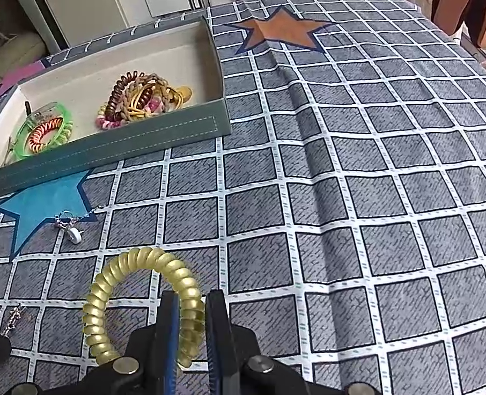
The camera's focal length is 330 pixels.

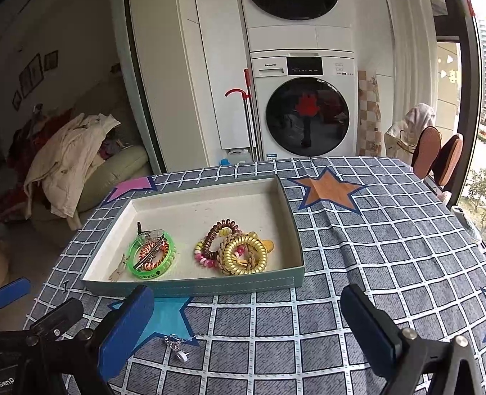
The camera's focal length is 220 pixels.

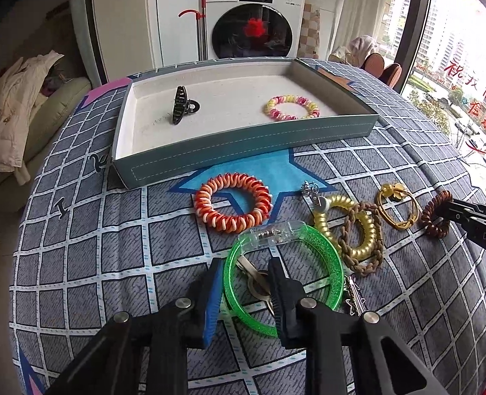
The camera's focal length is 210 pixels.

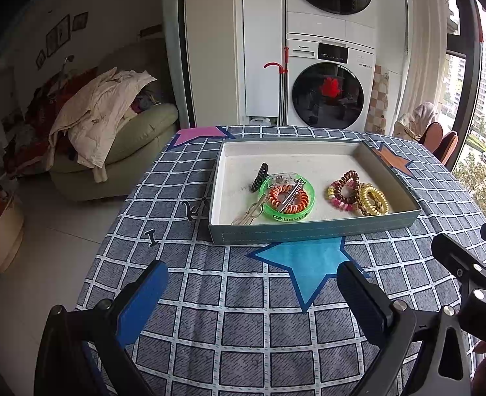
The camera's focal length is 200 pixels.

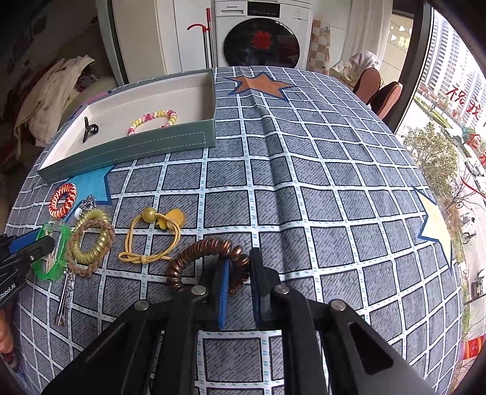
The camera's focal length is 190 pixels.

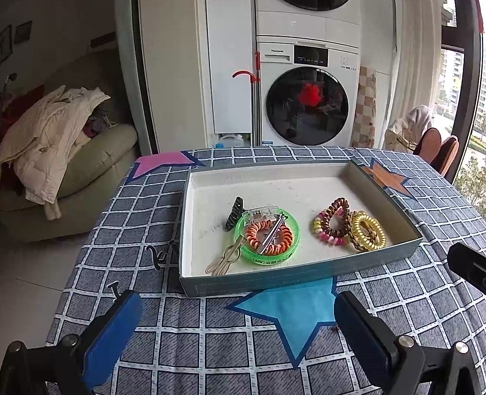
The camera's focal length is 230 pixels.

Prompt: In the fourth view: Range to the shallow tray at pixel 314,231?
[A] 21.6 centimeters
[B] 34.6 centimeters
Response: A

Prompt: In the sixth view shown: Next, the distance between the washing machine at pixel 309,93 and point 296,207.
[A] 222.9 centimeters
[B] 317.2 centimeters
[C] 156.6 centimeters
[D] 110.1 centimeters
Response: D

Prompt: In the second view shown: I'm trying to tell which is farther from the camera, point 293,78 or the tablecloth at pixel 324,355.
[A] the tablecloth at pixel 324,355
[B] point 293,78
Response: B

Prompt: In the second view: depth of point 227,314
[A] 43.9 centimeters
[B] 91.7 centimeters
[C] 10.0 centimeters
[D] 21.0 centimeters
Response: D

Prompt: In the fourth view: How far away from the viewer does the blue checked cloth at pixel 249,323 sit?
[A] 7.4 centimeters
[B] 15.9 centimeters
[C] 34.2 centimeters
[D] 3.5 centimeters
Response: B

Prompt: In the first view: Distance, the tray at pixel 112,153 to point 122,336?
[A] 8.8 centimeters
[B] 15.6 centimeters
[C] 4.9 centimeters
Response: B

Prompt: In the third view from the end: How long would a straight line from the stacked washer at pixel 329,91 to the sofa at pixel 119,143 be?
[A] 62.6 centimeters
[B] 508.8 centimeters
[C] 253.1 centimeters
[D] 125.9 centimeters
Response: D

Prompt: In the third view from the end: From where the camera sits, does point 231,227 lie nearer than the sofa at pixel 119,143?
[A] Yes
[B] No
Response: A

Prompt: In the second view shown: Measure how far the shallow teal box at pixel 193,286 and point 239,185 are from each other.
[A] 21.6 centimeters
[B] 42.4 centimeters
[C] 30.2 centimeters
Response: A

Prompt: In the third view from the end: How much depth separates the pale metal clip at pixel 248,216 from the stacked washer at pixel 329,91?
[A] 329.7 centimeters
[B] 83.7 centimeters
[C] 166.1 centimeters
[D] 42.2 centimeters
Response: B

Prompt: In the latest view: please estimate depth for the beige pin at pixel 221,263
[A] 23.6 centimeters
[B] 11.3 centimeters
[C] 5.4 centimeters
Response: A

